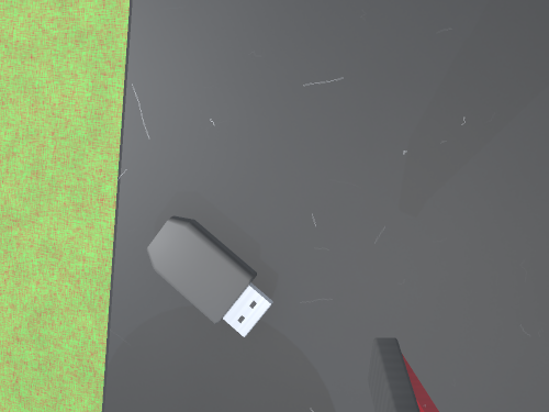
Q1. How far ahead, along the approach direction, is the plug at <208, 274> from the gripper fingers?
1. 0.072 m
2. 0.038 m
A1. 2

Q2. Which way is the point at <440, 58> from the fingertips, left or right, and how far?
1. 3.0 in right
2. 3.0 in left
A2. 1

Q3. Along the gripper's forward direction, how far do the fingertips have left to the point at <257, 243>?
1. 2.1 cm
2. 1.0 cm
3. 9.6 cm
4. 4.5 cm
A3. 4

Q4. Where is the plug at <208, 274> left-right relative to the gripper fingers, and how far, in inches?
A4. 0.4 in right.

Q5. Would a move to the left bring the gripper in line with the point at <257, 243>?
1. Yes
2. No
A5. 2

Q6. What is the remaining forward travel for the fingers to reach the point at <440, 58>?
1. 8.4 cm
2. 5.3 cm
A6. 2

